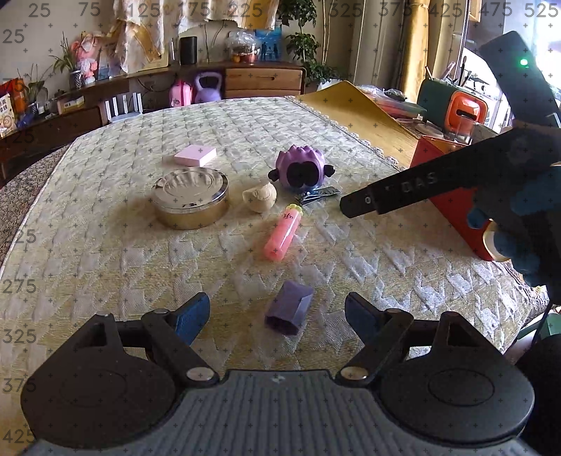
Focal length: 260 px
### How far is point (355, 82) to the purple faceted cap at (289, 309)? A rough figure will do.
1.9 m

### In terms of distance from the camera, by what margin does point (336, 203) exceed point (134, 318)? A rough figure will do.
0.1 m

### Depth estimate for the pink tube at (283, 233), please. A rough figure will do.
0.2 m

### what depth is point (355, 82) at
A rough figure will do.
1.6 m

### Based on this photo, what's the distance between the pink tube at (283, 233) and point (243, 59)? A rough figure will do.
1.7 m

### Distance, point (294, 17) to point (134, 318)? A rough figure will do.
1.9 m

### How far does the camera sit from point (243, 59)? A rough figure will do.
1.5 m

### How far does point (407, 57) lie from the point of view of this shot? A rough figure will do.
1.2 m

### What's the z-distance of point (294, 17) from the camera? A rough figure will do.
1.3 m

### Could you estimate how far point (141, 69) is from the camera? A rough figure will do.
1.4 m

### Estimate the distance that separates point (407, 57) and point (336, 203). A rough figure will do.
1.7 m

